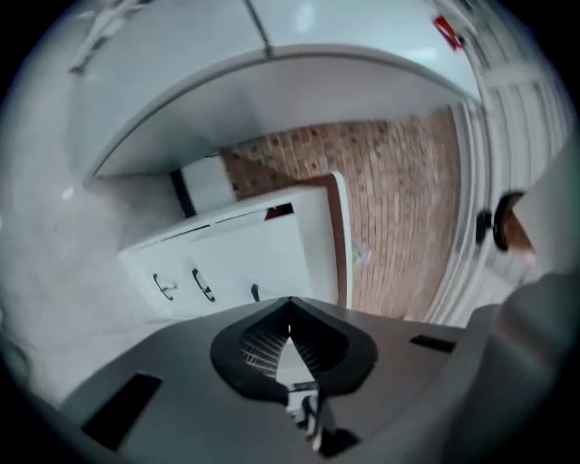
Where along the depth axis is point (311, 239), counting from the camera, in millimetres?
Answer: It's roughly 306mm from the lens.
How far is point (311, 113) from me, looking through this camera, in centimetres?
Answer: Its depth is about 47.7cm.
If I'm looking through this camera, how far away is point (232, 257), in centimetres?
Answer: That's 19.4cm.
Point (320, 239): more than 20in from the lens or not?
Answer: Nope.
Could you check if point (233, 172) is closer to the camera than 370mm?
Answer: Nope.
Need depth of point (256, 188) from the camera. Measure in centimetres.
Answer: About 78.2cm.
